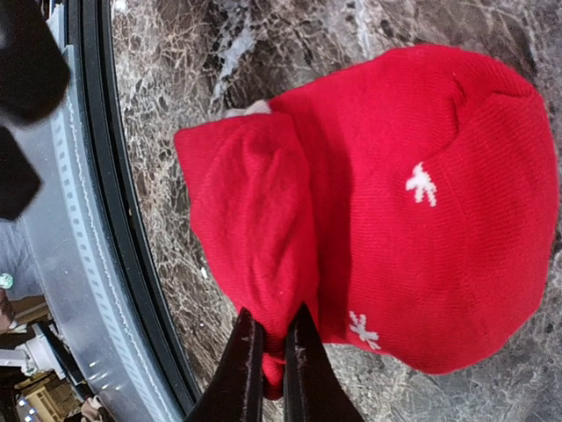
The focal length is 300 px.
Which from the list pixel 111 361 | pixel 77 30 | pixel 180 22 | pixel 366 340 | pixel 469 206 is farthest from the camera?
pixel 111 361

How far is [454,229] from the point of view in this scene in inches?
2.09

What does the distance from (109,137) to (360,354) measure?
0.541ft

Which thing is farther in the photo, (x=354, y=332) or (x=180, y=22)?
(x=180, y=22)

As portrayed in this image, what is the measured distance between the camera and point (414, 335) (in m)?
0.06

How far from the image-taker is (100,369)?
0.34 meters

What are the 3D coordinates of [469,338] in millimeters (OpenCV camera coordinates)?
(44, 28, 53)

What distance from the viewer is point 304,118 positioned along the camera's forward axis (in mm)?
74

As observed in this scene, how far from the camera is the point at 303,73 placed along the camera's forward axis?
0.08 m

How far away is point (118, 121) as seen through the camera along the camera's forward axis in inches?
5.53

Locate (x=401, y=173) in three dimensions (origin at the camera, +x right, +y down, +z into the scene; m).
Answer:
(0.028, -0.008, 0.061)

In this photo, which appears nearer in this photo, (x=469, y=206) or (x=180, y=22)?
(x=469, y=206)

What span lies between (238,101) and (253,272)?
5.7 cm

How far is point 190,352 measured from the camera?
0.16 meters

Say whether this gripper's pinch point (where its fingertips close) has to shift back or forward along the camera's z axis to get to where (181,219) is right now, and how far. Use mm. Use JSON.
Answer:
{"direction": "forward", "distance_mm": 48}

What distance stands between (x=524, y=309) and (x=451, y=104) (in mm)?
46

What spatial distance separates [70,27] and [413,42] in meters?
0.23

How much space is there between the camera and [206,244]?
7.7 centimetres

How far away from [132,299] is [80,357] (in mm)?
398

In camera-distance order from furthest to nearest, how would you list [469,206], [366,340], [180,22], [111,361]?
[111,361]
[180,22]
[366,340]
[469,206]

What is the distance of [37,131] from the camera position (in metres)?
0.24

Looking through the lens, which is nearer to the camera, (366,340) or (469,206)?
(469,206)

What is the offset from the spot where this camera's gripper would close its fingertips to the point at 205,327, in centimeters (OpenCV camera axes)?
(-3.5, 2.8, 6.1)

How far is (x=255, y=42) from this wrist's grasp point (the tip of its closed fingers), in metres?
0.08

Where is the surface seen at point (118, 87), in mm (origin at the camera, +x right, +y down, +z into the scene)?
(-81, -65, 135)

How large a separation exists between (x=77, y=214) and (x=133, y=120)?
0.12 meters

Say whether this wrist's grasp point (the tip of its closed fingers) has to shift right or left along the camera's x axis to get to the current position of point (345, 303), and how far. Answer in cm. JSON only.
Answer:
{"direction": "right", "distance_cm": 1.8}
